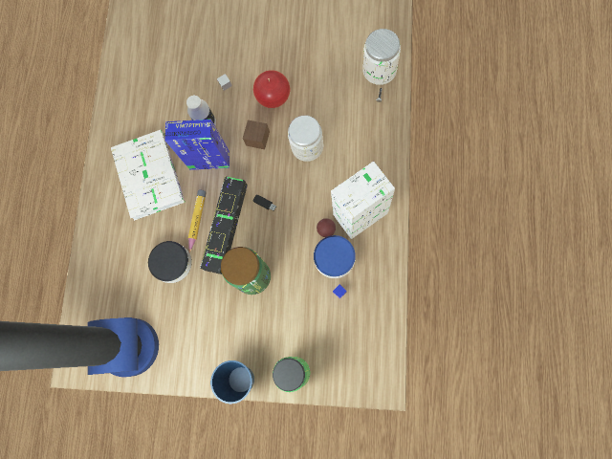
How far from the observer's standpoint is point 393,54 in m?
1.11

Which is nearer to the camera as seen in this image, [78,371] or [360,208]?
[360,208]

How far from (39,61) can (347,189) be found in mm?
1802

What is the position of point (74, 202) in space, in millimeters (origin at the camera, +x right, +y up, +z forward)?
(-879, 103, 2077)

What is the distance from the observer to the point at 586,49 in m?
2.06

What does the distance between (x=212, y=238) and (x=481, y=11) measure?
1.58 metres

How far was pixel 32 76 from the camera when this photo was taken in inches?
87.13

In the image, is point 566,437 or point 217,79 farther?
point 566,437

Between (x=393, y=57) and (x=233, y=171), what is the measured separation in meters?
0.41

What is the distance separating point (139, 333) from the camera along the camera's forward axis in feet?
3.62

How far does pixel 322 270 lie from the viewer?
110.3 cm

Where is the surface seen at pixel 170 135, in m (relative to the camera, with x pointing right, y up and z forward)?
(-0.258, 0.179, 1.044)

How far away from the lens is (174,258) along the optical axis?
113.1cm

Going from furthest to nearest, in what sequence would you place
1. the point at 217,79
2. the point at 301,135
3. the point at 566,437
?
the point at 566,437 → the point at 217,79 → the point at 301,135

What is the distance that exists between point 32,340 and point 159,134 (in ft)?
1.87

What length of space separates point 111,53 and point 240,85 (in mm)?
325

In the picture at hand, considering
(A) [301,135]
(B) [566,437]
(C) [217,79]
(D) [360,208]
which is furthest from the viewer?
(B) [566,437]

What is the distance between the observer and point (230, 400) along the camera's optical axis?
1015mm

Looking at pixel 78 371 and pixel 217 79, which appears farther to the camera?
pixel 217 79

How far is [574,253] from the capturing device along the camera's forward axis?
189.6 centimetres

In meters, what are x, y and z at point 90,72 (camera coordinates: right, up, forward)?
(-0.864, 0.631, 2.197)

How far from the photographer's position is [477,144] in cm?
200.9

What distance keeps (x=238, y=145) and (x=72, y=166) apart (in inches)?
46.09
